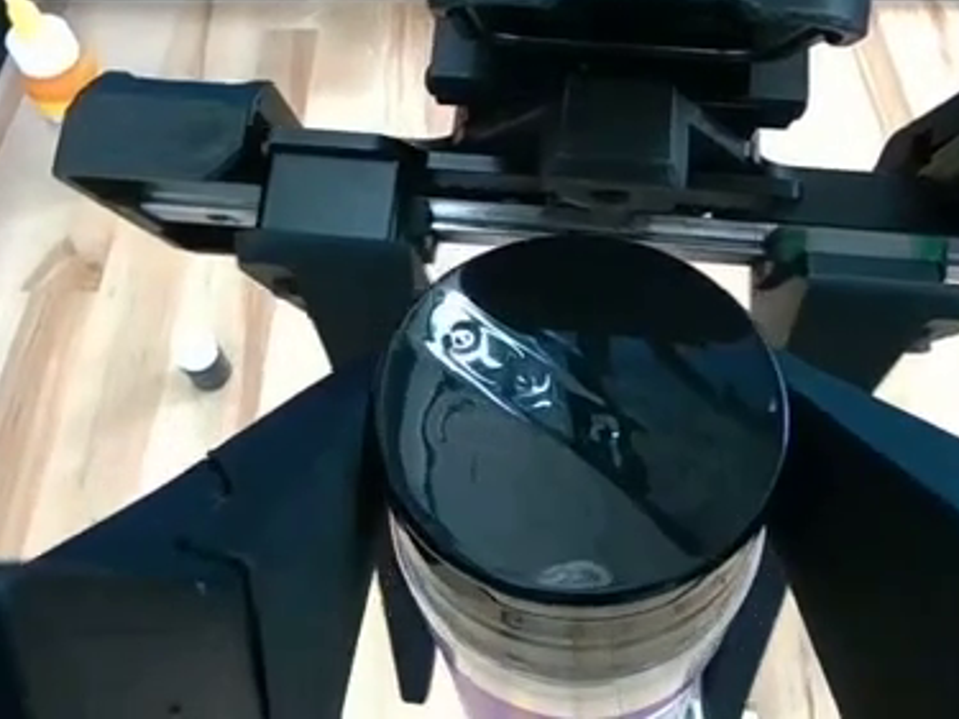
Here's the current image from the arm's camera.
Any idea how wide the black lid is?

The black lid measures 4.2 centimetres across.

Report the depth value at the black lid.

The camera sees the black lid at a depth of 8.6 centimetres.

